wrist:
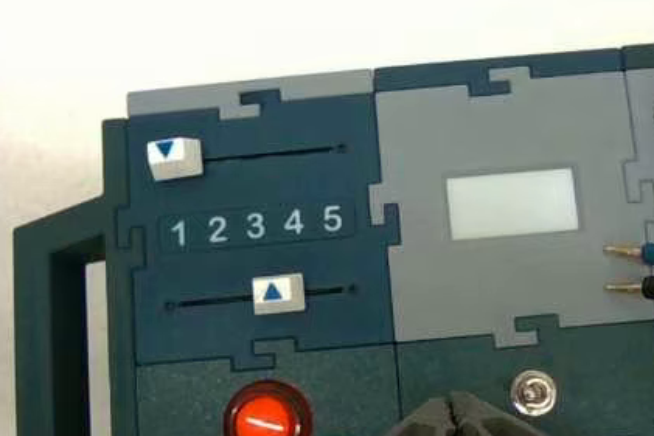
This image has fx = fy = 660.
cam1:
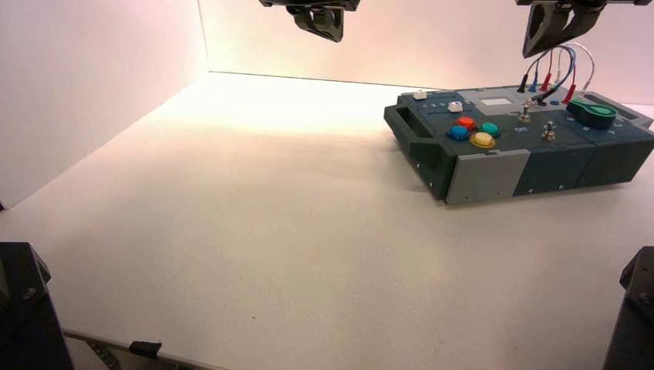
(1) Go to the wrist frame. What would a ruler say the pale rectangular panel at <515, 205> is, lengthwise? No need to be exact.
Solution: That's around 5 centimetres.
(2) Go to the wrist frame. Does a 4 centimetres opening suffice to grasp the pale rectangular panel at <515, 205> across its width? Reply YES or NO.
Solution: YES.
